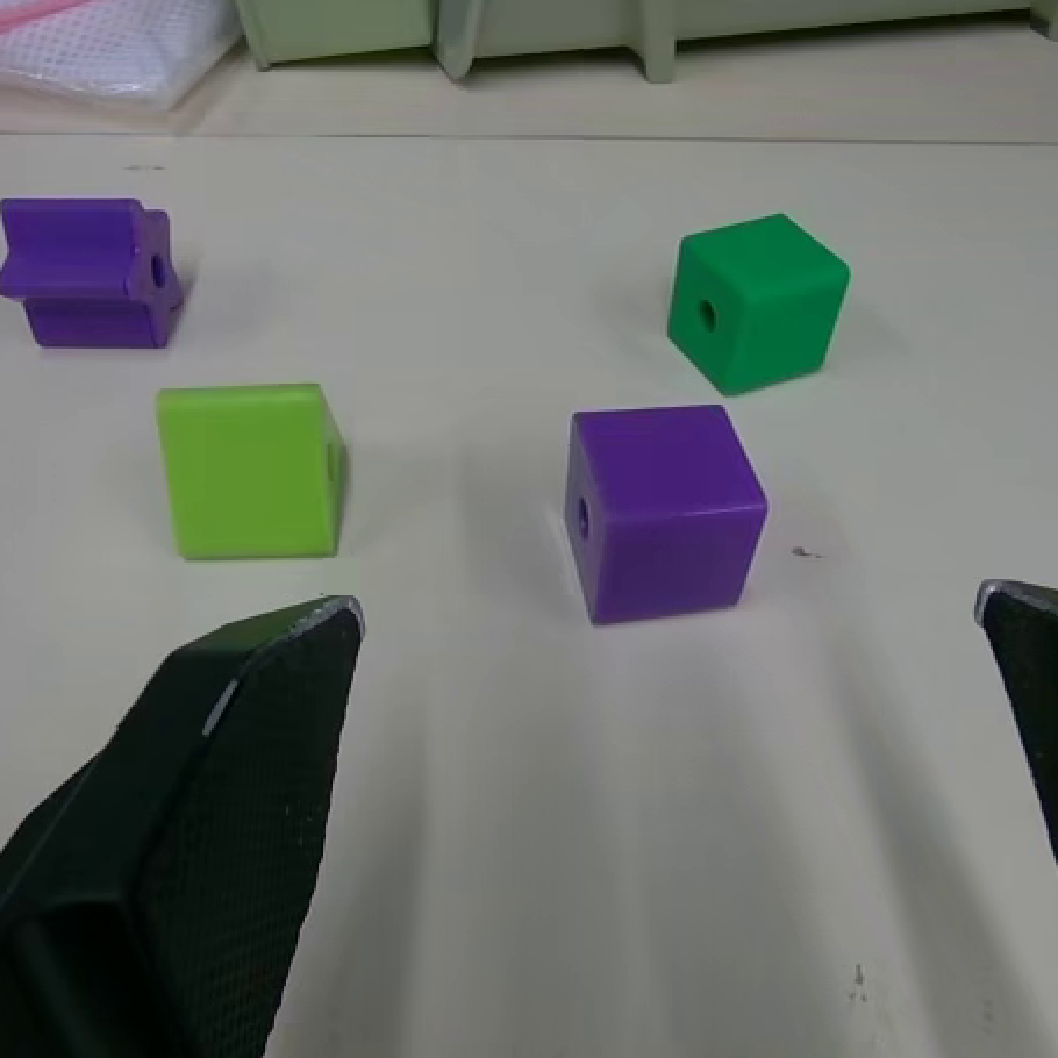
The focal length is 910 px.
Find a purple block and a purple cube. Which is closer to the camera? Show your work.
Purple block: at (89, 268), depth ≈ 20.0 cm
Purple cube: at (663, 512), depth ≈ 15.3 cm
Compare the depths: 15.3 < 20.0
Closer: purple cube
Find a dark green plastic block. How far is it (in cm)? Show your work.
Pixel: (756, 296)
Endpoints: (668, 326), (849, 280)
Size in pixels = √((849 − 668)² + (326 − 280)²) = 187 px
Actual size ≈ 4.5 cm
Depth = focal length × actual size / size in pixels = 910 × 4.5 / 187 = 21.9 cm
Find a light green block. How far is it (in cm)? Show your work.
Pixel: (254, 454)
Endpoints: (249, 386), (255, 556)
Size in pixels = √((255 − 249)² + (556 − 386)²) = 170 px
Actual size ≈ 3.3 cm
Depth = focal length × actual size / size in pixels = 910 × 3.3 / 170 = 17.7 cm
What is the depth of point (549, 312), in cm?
25.0
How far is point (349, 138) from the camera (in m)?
0.32
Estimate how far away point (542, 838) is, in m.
0.14
